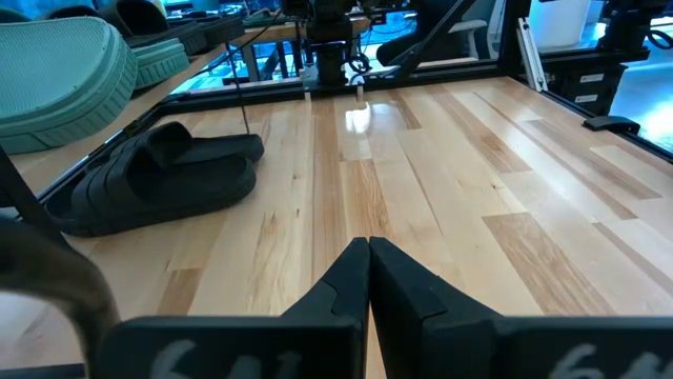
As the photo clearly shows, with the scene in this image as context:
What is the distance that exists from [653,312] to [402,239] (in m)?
0.181

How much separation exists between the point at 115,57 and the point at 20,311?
0.819 ft

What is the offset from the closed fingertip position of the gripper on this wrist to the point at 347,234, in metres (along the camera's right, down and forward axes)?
(-0.002, 0.021, 0.220)

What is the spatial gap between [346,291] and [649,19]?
0.937 m

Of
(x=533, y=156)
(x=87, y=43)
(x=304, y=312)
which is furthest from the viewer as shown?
(x=533, y=156)

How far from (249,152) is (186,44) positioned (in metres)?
0.155

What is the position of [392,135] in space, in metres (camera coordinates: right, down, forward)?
(0.081, -0.087, 0.516)

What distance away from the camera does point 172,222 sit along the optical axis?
0.375m

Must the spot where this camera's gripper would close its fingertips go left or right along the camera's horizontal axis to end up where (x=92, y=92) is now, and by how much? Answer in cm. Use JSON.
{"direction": "left", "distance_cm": 13.6}

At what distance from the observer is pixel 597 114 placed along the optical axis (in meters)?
0.744

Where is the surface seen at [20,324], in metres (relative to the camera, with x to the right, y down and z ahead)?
(-0.258, 0.107, 0.274)

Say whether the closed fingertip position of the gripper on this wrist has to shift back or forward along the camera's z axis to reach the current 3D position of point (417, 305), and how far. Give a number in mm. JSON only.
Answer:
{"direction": "back", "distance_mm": 46}

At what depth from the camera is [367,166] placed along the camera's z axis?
1.442 ft

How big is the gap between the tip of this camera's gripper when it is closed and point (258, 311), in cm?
18.4

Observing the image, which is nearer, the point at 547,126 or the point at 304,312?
the point at 304,312

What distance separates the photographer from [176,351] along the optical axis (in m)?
0.034

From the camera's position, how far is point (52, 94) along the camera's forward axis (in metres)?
0.169

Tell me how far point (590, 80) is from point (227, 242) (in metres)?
0.797

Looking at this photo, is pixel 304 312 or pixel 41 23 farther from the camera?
pixel 41 23

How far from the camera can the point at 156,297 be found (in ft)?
0.934

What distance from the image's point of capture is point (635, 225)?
29.7cm

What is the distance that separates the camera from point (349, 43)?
2.190 feet

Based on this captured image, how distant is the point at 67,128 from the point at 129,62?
2.08 inches

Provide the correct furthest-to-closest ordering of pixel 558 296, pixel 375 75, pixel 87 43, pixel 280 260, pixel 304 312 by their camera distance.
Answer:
pixel 375 75 → pixel 280 260 → pixel 558 296 → pixel 87 43 → pixel 304 312

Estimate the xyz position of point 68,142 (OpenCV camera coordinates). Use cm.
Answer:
(-14.6, -2.7, 18.2)

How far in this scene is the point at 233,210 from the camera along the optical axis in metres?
0.385

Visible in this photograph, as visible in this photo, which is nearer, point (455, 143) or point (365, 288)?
point (365, 288)
